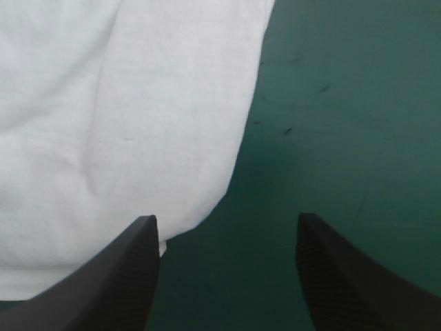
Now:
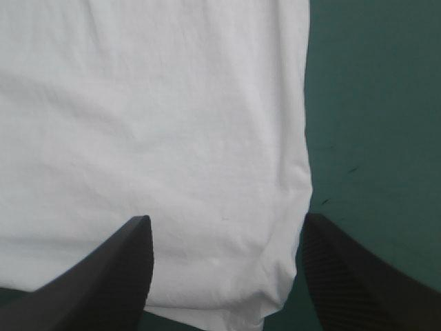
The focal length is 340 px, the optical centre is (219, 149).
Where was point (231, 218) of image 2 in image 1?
[169, 160]
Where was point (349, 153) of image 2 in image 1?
[320, 67]
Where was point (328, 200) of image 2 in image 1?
[290, 129]
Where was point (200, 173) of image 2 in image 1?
[120, 102]
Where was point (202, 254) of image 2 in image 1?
[134, 206]
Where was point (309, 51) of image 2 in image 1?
out of view
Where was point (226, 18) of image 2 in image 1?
out of view
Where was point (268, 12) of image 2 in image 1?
out of view
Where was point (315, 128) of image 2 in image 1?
[277, 32]
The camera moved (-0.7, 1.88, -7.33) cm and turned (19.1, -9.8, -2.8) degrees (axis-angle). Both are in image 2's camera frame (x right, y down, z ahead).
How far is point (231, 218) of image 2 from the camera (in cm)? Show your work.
Match in image 1: (169, 160)
Lens distortion: small
Without the rotation = (169, 160) rotated by (-19.1, 9.8, 2.8) degrees = (223, 277)
Parallax in y = 277 - 218 = 59 px
Pixels from centre = 277 - 149 = 128 px
Depth = (focal length * move down - pixels from centre * move ahead) / parallax = (340 * 1.88 - 128 * (-7.33)) / 59 = (639.2 - (-938.24)) / 59 = 1577.44 / 59 = 26.7 cm
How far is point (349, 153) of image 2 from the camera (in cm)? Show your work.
Match in image 1: (320, 67)
Lens distortion: small
Without the rotation = (320, 67) rotated by (-19.1, 9.8, 2.8) degrees = (386, 187)
Parallax in x = 386 - 349 = 37 px
Pixels from centre = 386 - 219 = 167 px
Depth = (focal length * move right - pixels from centre * move ahead) / parallax = (340 * (-0.7) - 167 * (-7.33)) / 37 = (-238 - (-1224.11)) / 37 = 986.11 / 37 = 26.7 cm
